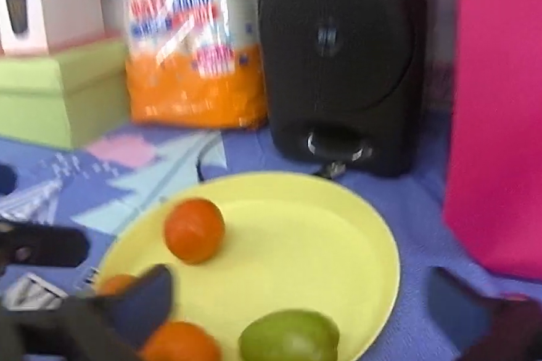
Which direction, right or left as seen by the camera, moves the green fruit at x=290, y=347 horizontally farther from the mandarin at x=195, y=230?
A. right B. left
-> A. right
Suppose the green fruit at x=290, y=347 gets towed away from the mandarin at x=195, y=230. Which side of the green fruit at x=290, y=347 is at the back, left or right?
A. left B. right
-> A. left
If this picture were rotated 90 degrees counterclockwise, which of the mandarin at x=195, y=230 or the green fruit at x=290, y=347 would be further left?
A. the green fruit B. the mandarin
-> B. the mandarin
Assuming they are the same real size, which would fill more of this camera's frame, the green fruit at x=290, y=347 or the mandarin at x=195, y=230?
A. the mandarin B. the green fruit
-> B. the green fruit
